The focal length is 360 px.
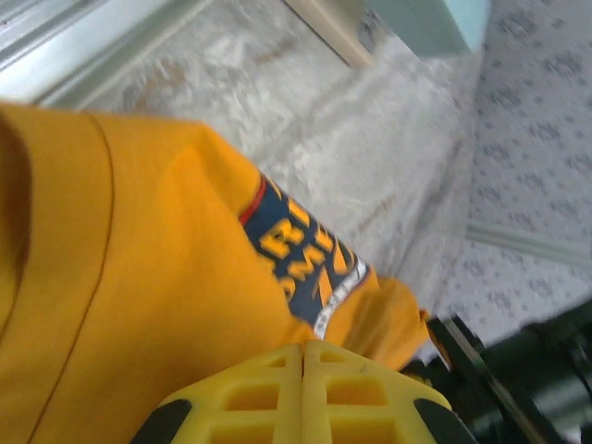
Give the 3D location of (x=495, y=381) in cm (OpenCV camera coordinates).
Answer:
(10.9, 8.7, 19.6)

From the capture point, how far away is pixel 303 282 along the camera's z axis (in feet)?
0.676

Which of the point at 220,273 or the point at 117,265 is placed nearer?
the point at 117,265

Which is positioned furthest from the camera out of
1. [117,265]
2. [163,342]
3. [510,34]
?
[510,34]

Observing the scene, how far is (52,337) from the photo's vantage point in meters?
0.095

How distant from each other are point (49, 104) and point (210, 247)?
61mm

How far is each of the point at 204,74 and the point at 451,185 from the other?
477 mm

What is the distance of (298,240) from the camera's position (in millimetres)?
178

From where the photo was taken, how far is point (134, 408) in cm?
11.9

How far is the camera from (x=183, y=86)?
118 millimetres

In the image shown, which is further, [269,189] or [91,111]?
[269,189]

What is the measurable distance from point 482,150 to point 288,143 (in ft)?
2.031

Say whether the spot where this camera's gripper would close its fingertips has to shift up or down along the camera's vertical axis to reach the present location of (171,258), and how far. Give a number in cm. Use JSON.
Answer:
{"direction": "up", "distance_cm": 2.4}

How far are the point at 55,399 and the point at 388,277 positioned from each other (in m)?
0.308

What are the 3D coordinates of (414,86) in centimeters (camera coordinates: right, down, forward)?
(9.8, -11.3, 29.8)

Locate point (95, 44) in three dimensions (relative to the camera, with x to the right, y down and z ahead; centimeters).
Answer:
(-5.3, -4.7, 9.4)

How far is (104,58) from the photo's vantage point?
0.096 m

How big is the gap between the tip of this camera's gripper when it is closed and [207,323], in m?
0.053

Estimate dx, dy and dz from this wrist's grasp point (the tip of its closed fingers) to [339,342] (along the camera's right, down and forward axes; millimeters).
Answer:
(31, 58, 187)

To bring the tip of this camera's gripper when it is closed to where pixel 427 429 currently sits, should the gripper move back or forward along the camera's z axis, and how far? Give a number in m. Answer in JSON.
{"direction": "back", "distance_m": 0.039}

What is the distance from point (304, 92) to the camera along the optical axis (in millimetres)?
174

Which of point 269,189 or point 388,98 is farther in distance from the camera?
point 388,98

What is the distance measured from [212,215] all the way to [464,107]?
45.9cm

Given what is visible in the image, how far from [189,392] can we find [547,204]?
807mm

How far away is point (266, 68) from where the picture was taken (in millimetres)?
148

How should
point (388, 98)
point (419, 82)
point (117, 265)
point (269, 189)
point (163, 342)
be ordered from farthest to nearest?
point (419, 82)
point (388, 98)
point (269, 189)
point (163, 342)
point (117, 265)

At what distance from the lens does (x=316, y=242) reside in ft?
0.626
